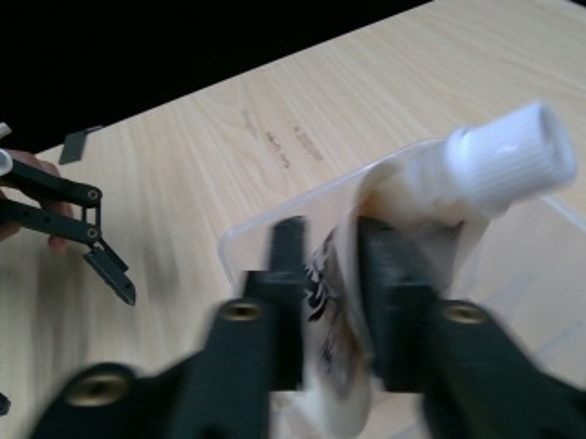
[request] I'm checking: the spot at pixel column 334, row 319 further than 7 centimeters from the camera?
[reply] yes
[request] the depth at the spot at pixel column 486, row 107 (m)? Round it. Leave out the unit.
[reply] 0.33
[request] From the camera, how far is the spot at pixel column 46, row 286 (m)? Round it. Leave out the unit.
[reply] 0.29
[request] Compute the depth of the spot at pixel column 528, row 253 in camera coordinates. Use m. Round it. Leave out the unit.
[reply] 0.17
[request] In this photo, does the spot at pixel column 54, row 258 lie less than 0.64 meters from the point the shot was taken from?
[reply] yes
